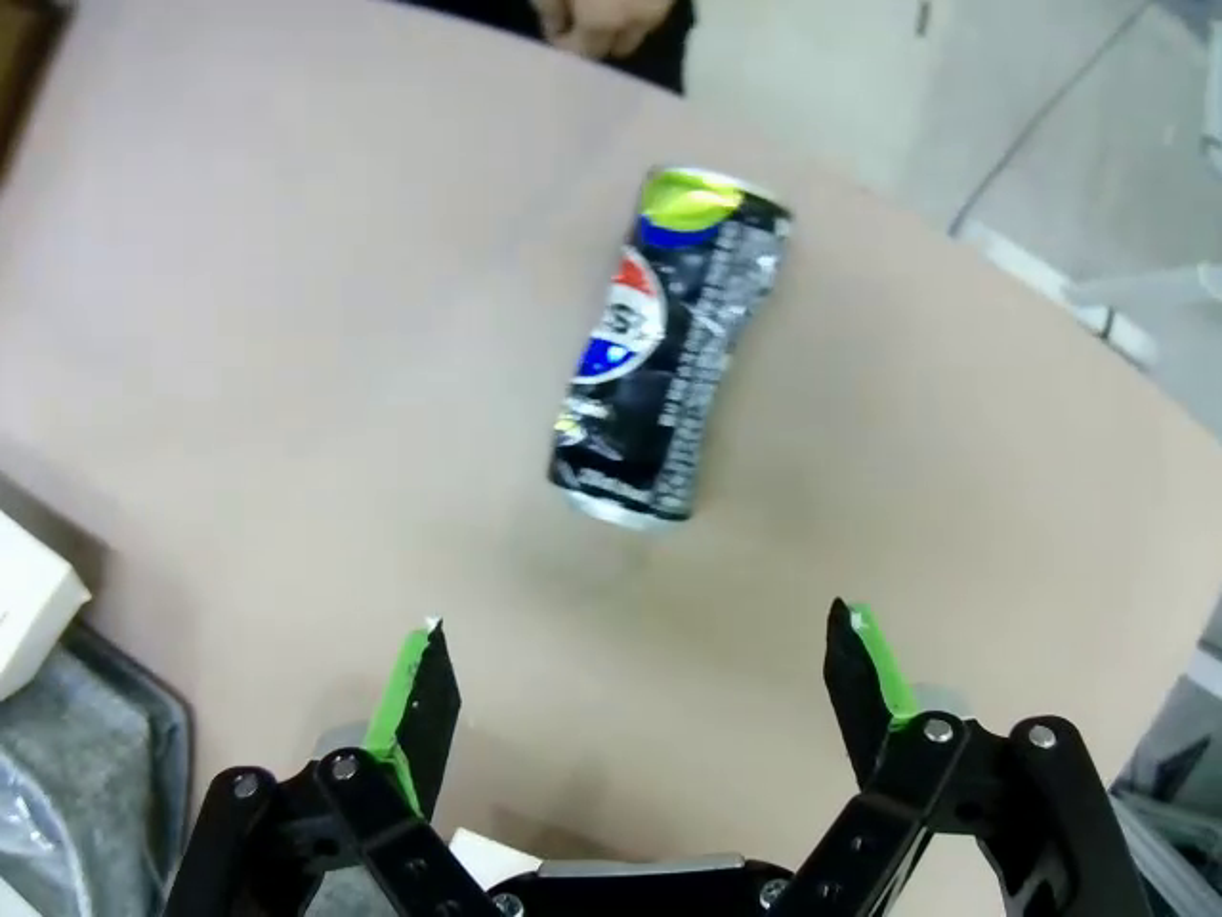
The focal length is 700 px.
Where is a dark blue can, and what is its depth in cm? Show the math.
Position in the image: (667, 348)
Endpoints: (604, 520), (728, 177)
Size in the image = √((728 - 604)² + (520 - 177)²) = 365 px
True size ≈ 11.1 cm
Distance from the camera = focal length × true size / size in the image = 700 × 11.1 / 365 = 21.3 cm
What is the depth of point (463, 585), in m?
0.268
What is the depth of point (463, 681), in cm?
27.5
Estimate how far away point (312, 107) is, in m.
0.245
